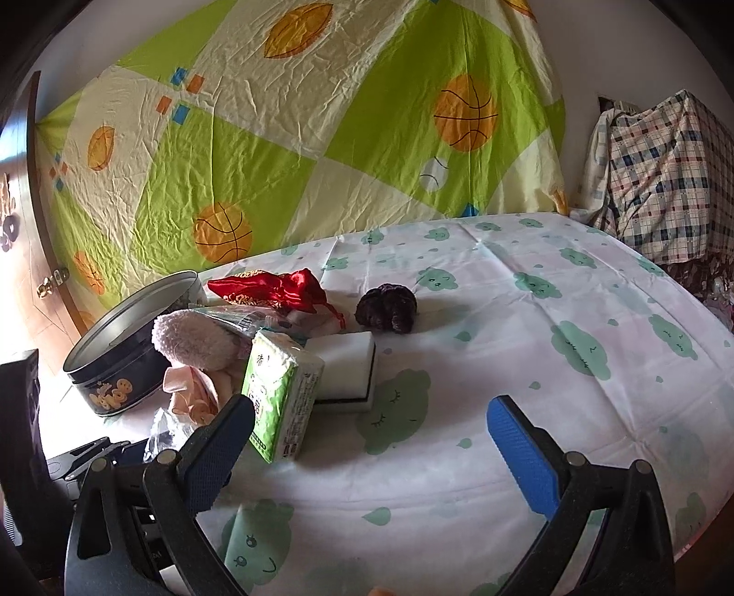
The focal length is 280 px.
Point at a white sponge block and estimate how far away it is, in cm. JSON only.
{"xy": [344, 366], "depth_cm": 18.1}
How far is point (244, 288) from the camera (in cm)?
23.3
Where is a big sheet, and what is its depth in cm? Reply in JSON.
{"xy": [284, 137], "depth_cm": 42.8}
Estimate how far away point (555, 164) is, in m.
0.406
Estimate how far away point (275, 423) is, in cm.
13.9
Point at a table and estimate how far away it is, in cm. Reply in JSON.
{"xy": [505, 321], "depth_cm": 22.5}
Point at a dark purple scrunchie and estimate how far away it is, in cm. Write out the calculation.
Pixel: (387, 308)
Edge pixels: (357, 304), (417, 311)
Size in pixels = √((417 - 357)² + (311 - 304)²) = 60 px
Physical size ≈ 5.5 cm
Distance = focal length · physical size / size in pixels = 280 · 5.5 / 60 = 25.7 cm
